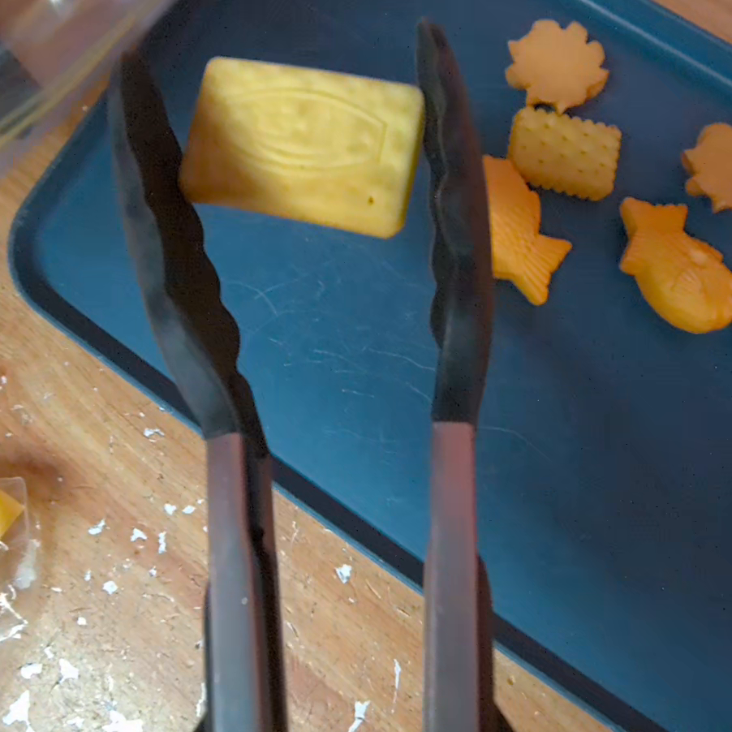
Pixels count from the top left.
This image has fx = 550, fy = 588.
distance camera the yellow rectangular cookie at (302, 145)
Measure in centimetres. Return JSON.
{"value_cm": 11.5}
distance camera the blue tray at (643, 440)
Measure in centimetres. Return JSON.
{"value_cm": 23.6}
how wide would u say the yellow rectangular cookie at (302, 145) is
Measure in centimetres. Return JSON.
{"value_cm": 3.0}
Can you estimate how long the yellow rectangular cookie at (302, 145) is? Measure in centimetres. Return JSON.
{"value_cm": 4.8}
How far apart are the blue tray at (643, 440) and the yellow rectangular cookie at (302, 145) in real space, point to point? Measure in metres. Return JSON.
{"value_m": 0.192}
